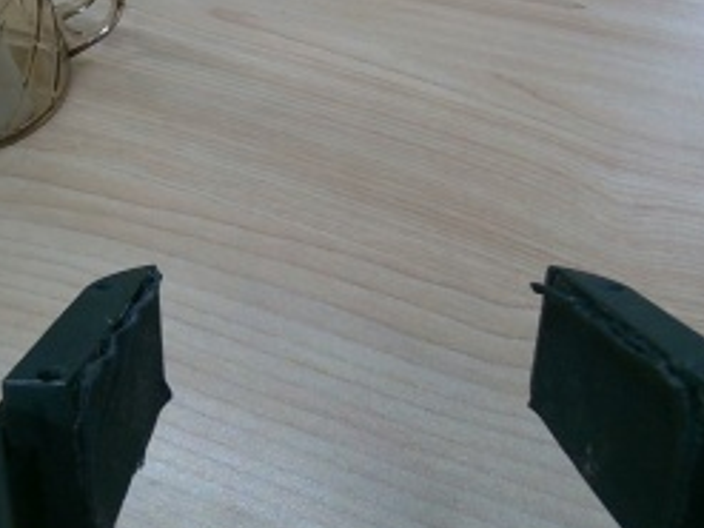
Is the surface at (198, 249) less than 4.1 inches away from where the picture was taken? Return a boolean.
false

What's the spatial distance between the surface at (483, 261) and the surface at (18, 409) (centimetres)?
14.2 centimetres

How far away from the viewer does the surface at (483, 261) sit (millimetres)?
184 millimetres

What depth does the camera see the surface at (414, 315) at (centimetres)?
17.2 centimetres

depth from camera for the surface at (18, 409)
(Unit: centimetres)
6.4 centimetres

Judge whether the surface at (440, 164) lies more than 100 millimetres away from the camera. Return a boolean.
true

